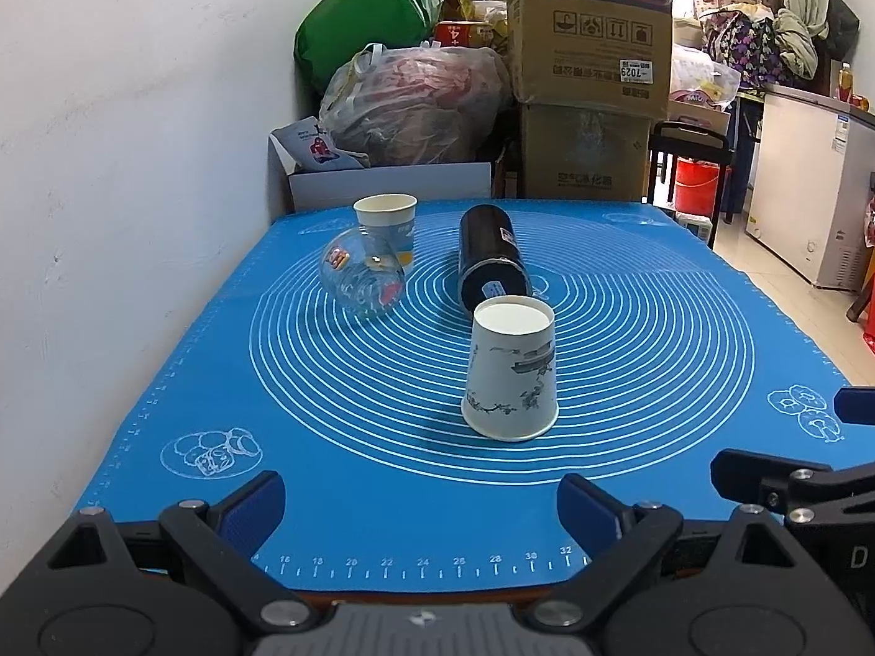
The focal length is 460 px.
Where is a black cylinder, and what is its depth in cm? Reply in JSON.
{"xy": [492, 269], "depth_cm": 39.3}
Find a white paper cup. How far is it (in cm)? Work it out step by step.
Pixel: (509, 400)
Endpoints: (509, 295), (509, 440)
Span in pixels = 440 - 295 = 145 px
Physical span ≈ 9.6 cm
Depth = focal length × physical span / span in pixels = 460 × 9.6 / 145 = 30.5 cm
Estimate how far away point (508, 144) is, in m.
0.831
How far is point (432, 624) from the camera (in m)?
0.059
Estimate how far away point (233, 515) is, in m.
0.107
